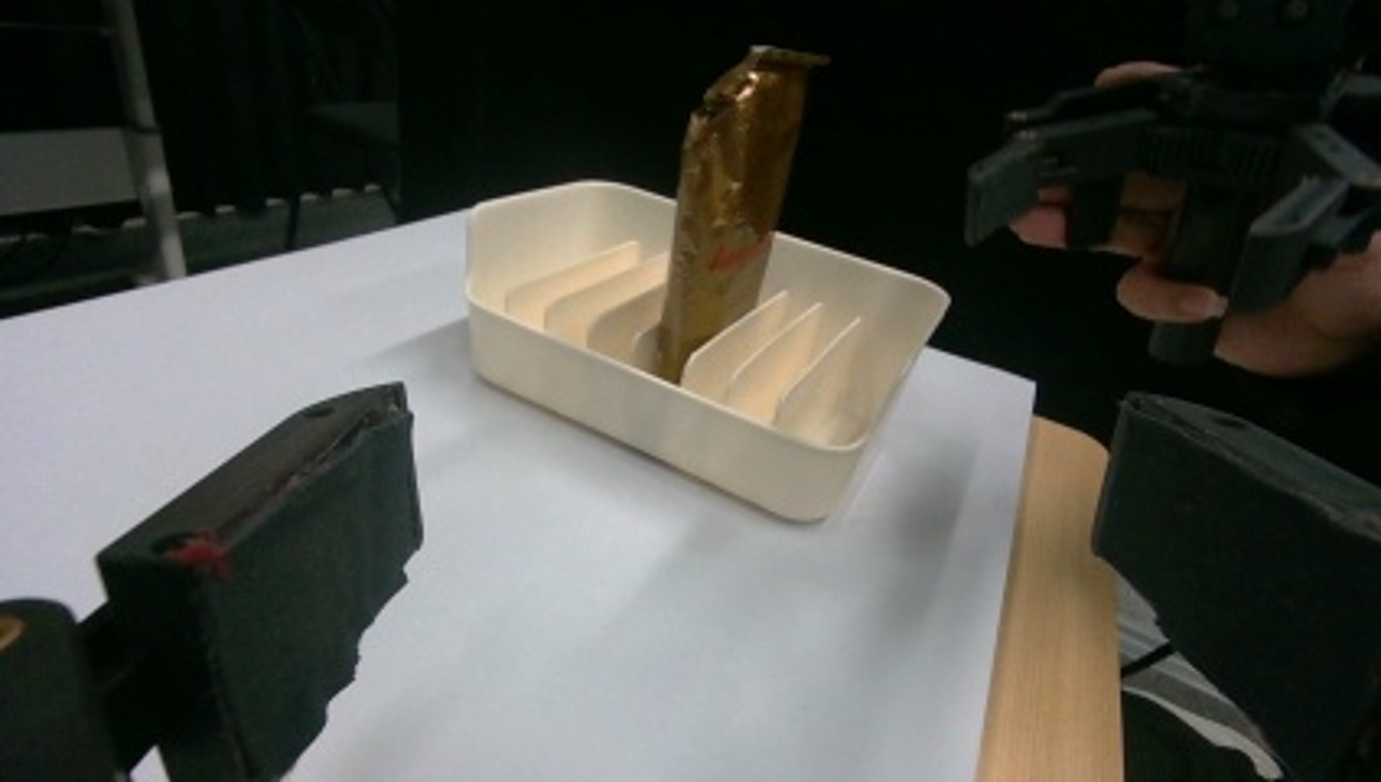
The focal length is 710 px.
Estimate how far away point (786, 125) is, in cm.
31.6
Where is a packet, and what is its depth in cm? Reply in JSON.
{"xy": [744, 122], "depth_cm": 29.9}
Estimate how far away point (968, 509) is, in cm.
36.5
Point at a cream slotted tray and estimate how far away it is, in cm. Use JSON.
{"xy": [763, 425], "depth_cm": 30.2}
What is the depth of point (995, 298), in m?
0.921
